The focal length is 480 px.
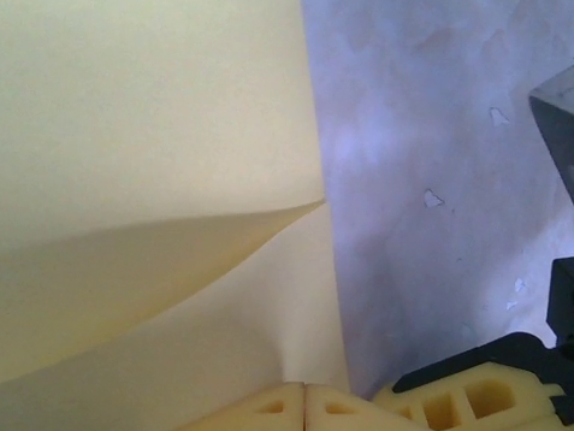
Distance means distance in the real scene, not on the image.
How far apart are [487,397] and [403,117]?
0.250 feet

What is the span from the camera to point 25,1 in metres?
0.068

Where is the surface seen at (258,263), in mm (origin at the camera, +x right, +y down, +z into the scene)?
(-5, 9, 90)

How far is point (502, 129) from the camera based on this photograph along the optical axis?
17.5cm

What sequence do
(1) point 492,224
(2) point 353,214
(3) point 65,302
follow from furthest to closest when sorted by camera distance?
(1) point 492,224 → (2) point 353,214 → (3) point 65,302

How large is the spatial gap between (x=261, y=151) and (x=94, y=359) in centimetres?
5.2

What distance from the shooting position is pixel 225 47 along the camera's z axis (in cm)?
9.1

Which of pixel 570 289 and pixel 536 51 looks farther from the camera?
pixel 536 51

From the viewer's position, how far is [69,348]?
0.063 m

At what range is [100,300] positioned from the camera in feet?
0.225

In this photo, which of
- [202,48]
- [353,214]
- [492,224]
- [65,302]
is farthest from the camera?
[492,224]

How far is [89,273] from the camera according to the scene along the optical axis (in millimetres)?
69

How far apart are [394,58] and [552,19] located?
0.121 meters

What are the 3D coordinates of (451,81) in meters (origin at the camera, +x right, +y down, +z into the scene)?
(0.052, -0.042, 0.148)

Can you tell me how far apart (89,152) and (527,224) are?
0.598 ft

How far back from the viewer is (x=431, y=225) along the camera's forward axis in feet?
0.476

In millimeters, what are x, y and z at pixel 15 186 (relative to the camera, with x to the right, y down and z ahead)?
(-39, -4, 68)

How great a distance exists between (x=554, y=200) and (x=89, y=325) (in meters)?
0.218

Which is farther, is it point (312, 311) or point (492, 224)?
point (492, 224)

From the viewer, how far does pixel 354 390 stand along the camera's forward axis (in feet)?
0.409

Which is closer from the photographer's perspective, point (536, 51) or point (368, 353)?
point (368, 353)

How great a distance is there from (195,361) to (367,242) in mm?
62

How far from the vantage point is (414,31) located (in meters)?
0.133
